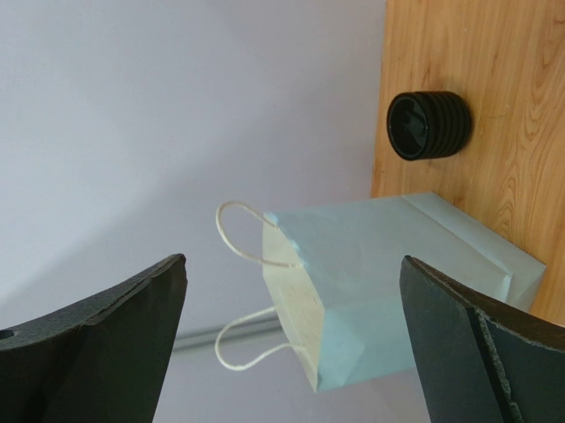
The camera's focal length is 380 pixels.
Aligning the TCP with the uncovered black ribbed cup @ column 429, row 121 requires a shift to the right.
The approach-axis offset between the TCP and the uncovered black ribbed cup @ column 429, row 121 is 30.6 centimeters.
